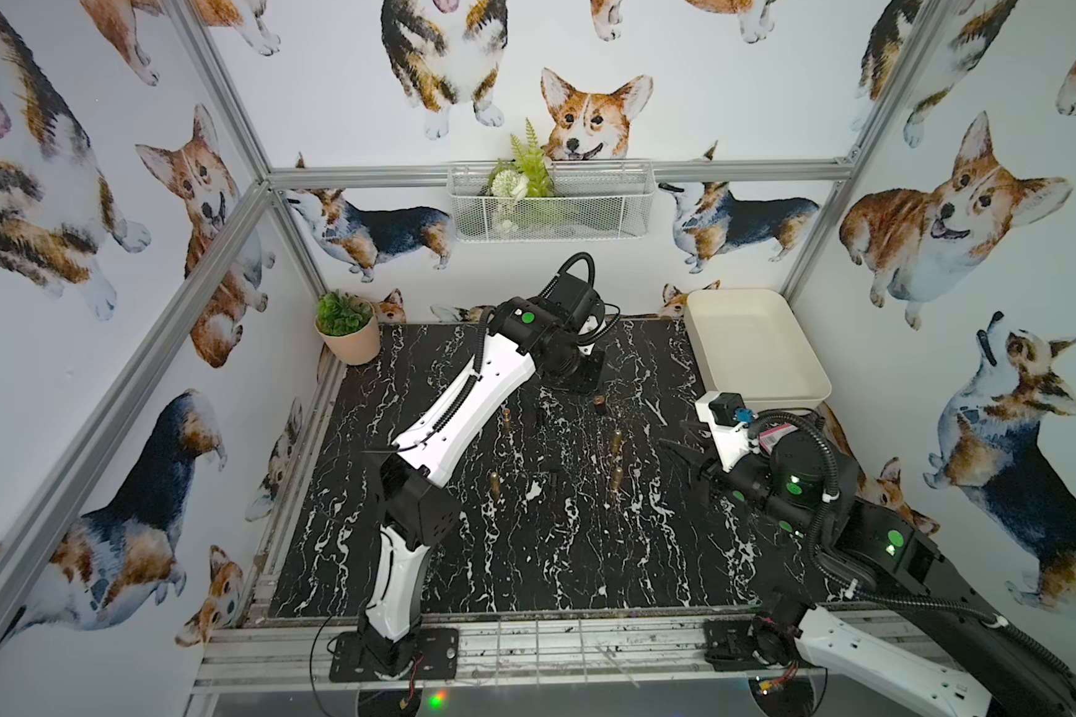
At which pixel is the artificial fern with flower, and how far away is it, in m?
(524, 176), 0.832 m
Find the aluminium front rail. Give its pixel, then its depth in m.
(271, 659), 0.764 m
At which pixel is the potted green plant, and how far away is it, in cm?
(348, 322), 105.5 cm
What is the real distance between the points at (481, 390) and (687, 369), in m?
0.744
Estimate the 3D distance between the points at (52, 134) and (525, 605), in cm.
90.8
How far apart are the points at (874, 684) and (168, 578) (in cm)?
97.0
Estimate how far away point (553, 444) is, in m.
1.004
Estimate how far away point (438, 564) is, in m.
0.847
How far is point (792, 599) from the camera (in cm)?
67.7
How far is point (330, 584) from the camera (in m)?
0.823
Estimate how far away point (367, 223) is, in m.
1.038
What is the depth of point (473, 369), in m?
0.522
